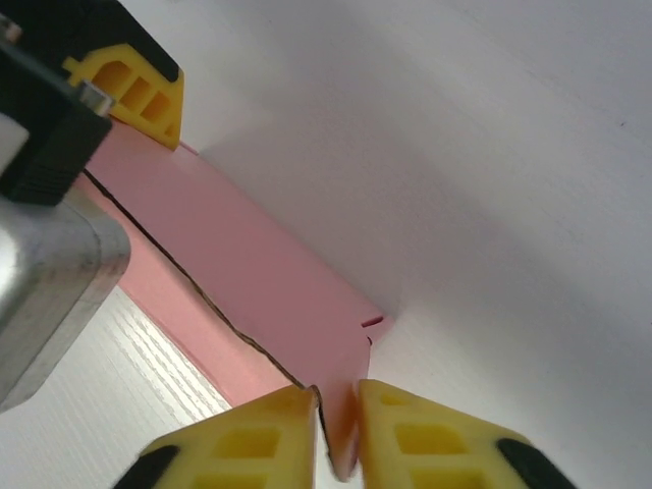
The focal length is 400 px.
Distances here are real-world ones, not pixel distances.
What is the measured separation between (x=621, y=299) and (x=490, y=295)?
5.9 cm

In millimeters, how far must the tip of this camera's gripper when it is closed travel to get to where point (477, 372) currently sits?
122

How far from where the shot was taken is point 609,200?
194 millimetres

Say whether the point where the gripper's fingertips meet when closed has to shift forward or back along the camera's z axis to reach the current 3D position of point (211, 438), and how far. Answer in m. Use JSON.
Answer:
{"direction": "back", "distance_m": 0.027}

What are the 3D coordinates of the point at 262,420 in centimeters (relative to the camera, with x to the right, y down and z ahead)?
(-1.2, 3.2, 7.3)

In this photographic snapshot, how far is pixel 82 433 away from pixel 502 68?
1.001ft

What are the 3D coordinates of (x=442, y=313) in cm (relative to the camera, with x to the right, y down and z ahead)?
(5.7, 3.4, 19.7)

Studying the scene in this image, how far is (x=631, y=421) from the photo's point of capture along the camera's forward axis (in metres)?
0.175

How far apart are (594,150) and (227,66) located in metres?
0.211

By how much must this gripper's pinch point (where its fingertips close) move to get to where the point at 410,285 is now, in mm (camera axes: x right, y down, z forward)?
(41, -15, 109)

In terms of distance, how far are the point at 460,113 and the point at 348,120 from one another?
6.1 cm

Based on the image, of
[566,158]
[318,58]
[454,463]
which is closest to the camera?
[454,463]

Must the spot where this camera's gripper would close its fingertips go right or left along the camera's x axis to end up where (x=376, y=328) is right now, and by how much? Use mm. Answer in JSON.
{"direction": "right", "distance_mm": 23}

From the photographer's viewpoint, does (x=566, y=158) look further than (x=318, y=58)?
No

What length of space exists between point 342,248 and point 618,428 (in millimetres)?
150

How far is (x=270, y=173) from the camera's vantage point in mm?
226

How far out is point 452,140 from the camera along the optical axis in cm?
21.3

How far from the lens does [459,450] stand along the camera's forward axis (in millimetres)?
63

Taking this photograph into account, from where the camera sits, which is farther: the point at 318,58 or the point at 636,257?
the point at 318,58

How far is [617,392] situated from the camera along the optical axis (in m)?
0.178

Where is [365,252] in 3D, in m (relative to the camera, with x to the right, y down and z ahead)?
(0.019, 0.004, 0.209)

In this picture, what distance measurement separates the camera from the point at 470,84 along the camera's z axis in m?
0.217

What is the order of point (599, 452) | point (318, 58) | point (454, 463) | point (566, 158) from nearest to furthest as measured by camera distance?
point (454, 463), point (599, 452), point (566, 158), point (318, 58)

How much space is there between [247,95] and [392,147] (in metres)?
0.094

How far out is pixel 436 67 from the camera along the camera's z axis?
0.222 metres

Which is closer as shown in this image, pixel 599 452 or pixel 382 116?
pixel 599 452

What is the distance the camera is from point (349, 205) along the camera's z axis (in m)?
0.215
